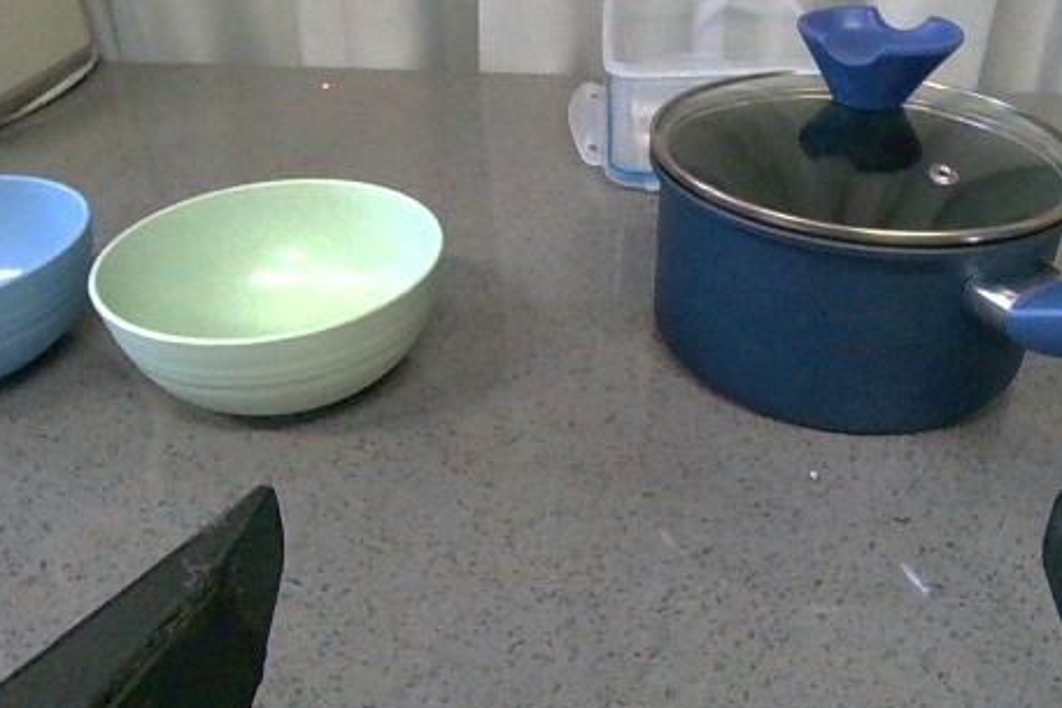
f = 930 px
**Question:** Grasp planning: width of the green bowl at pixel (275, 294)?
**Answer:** 12.4 cm

